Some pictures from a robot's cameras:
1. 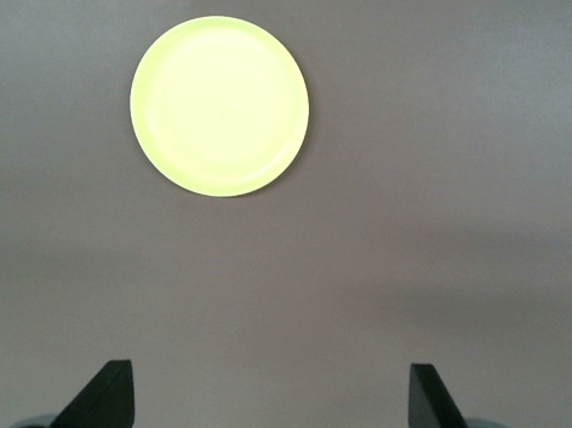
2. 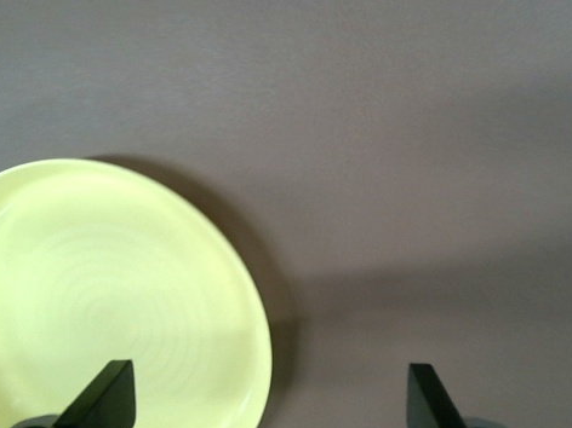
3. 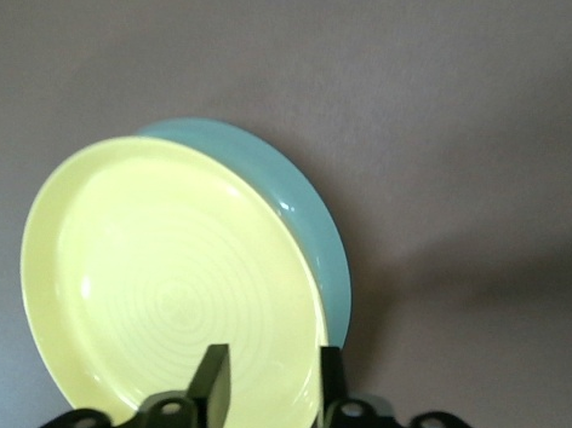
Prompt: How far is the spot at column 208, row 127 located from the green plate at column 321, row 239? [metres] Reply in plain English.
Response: Straight line: 0.085 m.

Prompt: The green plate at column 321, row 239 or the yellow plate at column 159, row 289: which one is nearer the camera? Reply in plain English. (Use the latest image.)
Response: The green plate is nearer.

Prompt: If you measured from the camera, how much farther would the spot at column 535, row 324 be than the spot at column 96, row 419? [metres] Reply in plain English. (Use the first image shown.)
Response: Something like 0.431 m.

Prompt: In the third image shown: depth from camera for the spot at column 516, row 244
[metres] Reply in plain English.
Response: About 0.205 m.

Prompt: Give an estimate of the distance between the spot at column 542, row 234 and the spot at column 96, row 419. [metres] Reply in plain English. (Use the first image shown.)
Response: My estimate is 0.535 m.

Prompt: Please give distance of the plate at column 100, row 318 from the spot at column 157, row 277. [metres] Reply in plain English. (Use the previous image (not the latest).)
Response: They're about 0.043 m apart.

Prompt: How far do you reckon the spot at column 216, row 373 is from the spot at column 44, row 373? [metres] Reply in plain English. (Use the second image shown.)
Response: Close to 0.100 m.

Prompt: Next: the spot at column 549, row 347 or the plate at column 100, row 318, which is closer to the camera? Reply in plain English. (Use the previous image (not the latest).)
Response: It looks like the spot at column 549, row 347 is nearer.

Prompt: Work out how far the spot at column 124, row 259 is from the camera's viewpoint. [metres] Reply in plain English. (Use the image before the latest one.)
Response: It's about 0.238 m away.

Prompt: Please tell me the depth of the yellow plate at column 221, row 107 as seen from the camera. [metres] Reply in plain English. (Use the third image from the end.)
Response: 0.502 m from the camera.

